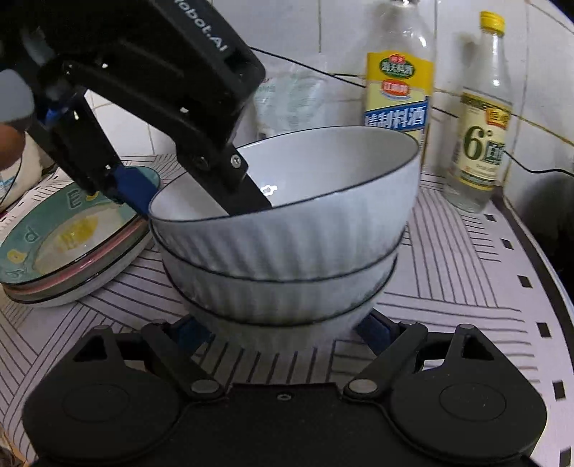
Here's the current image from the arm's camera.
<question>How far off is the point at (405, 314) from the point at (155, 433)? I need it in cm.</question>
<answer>17 cm</answer>
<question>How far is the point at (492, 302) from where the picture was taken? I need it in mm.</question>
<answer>163 mm</answer>
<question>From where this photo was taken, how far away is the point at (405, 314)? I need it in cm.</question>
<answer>16 cm</answer>
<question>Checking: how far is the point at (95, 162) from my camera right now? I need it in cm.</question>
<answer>10 cm</answer>
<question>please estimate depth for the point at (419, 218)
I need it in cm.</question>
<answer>25 cm</answer>
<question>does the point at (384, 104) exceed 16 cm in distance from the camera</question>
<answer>yep</answer>
